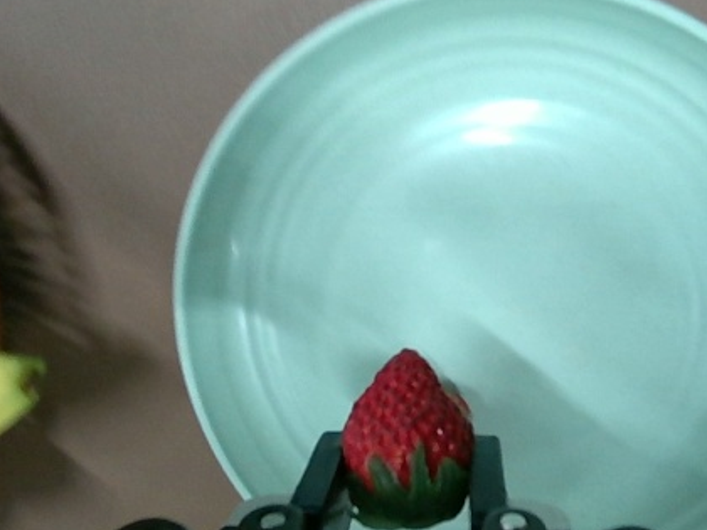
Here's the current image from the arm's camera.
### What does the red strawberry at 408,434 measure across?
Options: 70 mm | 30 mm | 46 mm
30 mm

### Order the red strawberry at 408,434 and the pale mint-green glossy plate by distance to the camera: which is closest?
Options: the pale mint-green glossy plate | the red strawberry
the red strawberry

